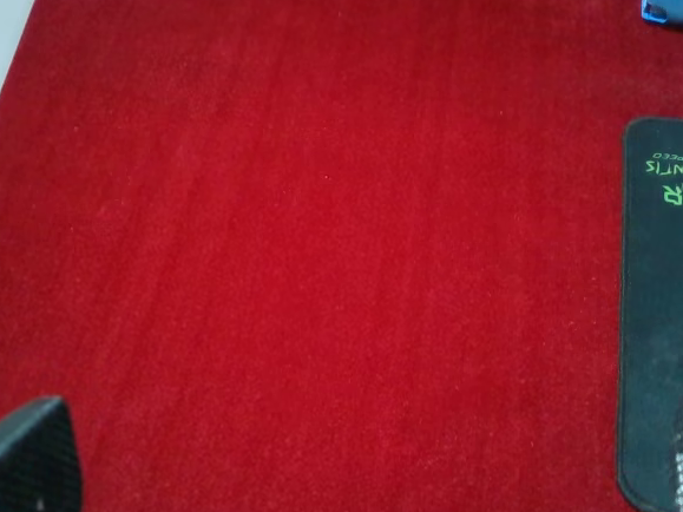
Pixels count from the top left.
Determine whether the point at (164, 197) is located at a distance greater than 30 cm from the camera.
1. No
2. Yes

2. Yes

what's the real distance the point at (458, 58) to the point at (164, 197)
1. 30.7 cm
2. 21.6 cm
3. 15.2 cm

2. 21.6 cm

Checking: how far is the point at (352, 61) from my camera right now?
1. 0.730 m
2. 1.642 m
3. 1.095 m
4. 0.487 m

4. 0.487 m

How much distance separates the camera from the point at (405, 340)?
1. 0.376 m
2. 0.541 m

1. 0.376 m

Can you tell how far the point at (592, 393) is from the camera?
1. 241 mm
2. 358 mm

2. 358 mm

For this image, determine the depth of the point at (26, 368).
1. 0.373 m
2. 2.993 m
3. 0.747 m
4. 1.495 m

1. 0.373 m

